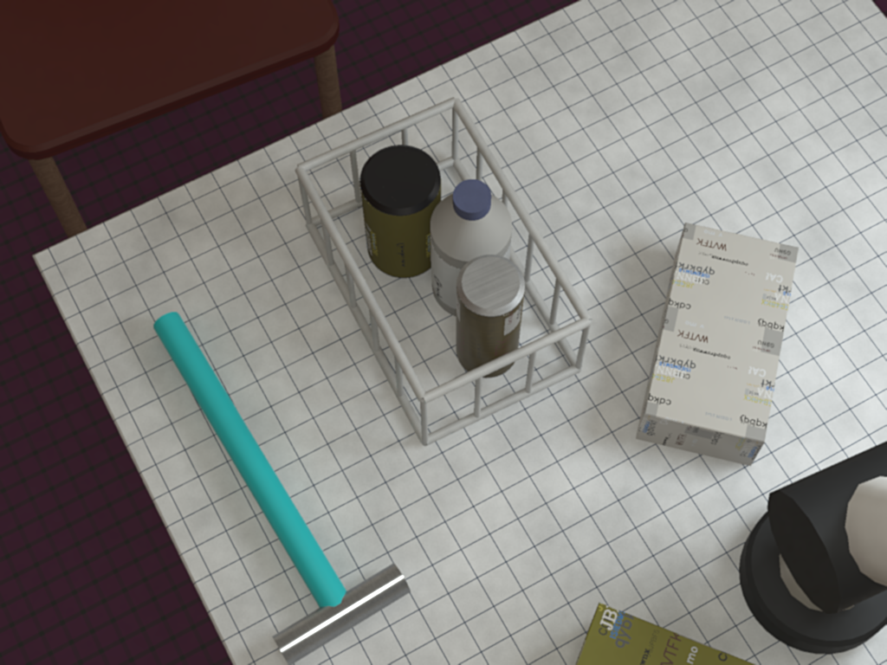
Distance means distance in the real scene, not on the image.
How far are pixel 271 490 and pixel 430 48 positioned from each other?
132.8 cm

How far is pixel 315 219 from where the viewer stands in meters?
1.279

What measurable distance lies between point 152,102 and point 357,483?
0.757m

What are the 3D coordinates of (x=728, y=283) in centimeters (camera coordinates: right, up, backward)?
(23.6, 4.1, -119.6)

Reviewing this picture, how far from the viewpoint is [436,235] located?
3.788 feet

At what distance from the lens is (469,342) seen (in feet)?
3.823

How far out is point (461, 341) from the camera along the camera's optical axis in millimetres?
1182

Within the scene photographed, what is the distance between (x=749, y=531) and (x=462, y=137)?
439mm

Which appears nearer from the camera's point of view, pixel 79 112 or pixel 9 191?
pixel 79 112

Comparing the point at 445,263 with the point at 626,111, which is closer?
the point at 445,263

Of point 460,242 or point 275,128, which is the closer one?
point 460,242

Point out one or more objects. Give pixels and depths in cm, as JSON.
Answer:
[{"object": "bottle", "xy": [465, 235], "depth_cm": 113.7}]

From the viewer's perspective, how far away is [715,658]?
1.065 m

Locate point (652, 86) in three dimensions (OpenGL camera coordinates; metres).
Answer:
(0.195, 0.230, -1.346)

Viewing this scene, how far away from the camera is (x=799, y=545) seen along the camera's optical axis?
1008mm

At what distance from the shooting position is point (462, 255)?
114.6 centimetres

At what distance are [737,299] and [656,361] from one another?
9.0cm

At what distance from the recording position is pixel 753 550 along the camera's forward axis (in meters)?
1.128
